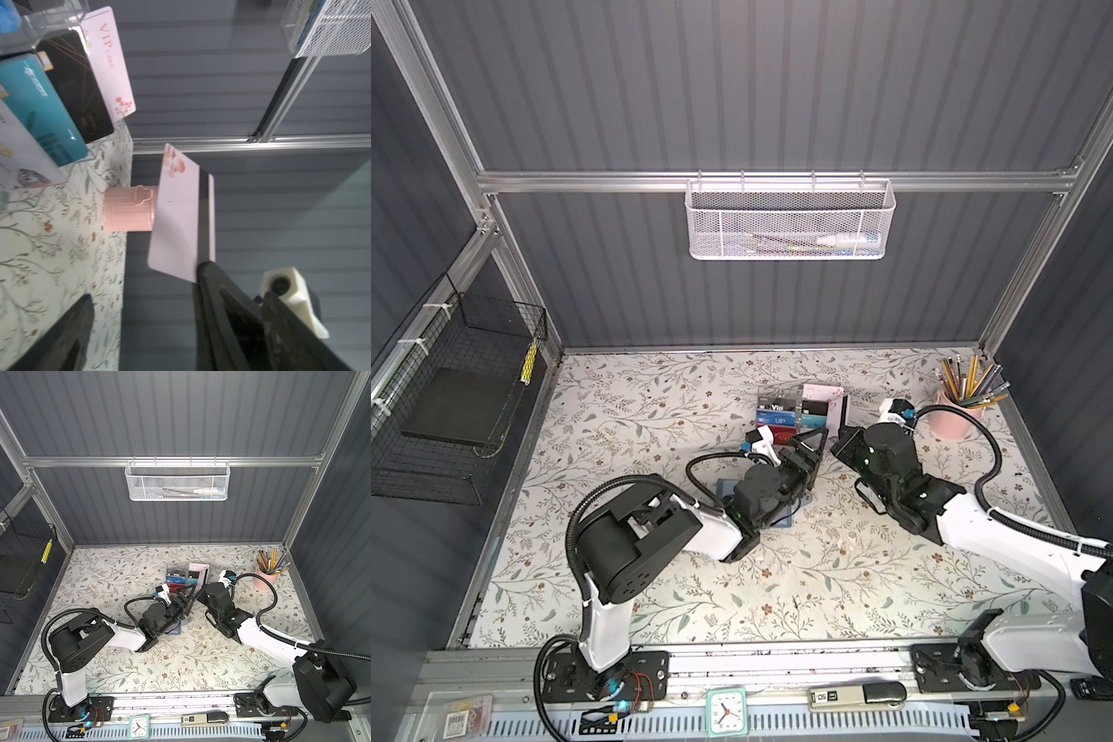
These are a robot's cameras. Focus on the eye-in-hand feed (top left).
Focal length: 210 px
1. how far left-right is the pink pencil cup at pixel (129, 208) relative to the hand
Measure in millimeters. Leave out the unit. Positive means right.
-90
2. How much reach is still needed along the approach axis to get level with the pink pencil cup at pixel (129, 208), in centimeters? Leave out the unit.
28.9
